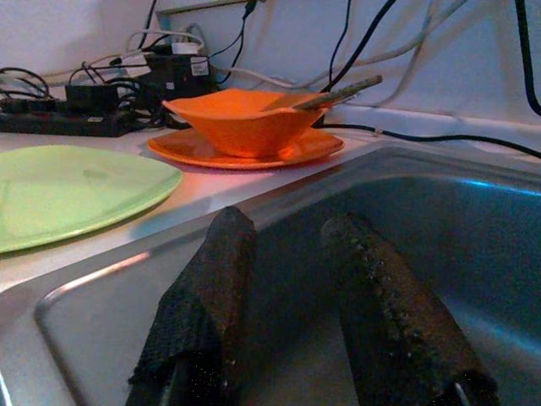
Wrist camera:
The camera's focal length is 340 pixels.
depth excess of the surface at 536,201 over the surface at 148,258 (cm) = 9.6
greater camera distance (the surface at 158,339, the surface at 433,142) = surface at 433,142
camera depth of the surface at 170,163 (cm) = 38.3
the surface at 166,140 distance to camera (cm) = 42.7
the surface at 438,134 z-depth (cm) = 43.4
